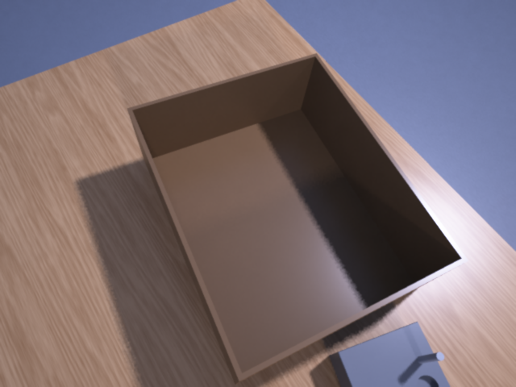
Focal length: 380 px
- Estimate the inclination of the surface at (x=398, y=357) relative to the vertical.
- 90 degrees.
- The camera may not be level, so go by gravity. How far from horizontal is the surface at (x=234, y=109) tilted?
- 90 degrees.
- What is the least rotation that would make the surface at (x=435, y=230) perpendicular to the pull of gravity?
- 89 degrees.
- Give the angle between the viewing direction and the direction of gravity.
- 28 degrees.
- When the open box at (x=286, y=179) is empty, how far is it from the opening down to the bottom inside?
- 8.3 cm.
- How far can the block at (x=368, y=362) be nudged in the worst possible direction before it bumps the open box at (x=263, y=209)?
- 1.5 cm.
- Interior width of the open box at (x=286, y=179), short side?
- 19.3 cm.
